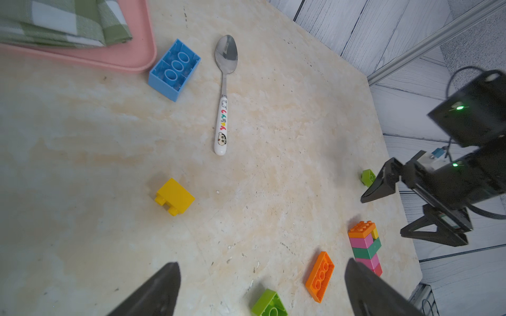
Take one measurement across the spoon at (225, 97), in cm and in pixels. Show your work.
Physical size ≈ 17.4 cm
Opposite edges: (225, 151), (226, 35)
Apparent size = √((226 − 225)² + (151 − 35)²) = 116 px
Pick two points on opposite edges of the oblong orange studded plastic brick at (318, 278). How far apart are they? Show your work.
Physical size ≈ 6.7 cm
Opposite edges: (312, 296), (327, 255)
Apparent size = √((327 − 312)² + (296 − 255)²) = 44 px
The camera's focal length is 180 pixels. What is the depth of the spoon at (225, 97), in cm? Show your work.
Depth = focal length × physical size ÷ apparent size = 180 × 17.4 ÷ 116 = 27.0 cm
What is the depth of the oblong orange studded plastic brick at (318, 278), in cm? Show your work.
Depth = focal length × physical size ÷ apparent size = 180 × 6.7 ÷ 44 = 27.4 cm
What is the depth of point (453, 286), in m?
0.563
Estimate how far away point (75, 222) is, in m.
0.144
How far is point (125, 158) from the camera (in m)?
0.174
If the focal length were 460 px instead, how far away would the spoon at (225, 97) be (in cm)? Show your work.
Depth = focal length × physical size ÷ apparent size = 460 × 17.4 ÷ 116 = 69.0 cm
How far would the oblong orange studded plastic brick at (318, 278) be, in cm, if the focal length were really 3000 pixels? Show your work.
Depth = focal length × physical size ÷ apparent size = 3000 × 6.7 ÷ 44 = 456.8 cm
